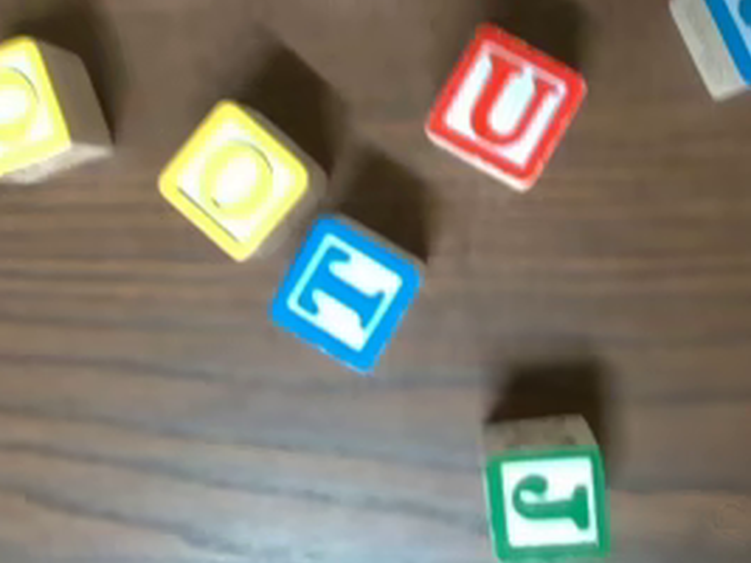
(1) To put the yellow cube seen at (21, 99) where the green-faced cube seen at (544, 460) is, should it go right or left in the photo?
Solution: Right.
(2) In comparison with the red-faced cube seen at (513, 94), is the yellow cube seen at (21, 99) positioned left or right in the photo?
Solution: Left.
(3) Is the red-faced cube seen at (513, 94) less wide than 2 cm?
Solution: No.
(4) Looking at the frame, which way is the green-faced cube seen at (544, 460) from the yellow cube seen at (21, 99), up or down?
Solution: Down.
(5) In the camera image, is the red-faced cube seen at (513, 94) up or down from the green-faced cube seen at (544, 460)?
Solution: Up.
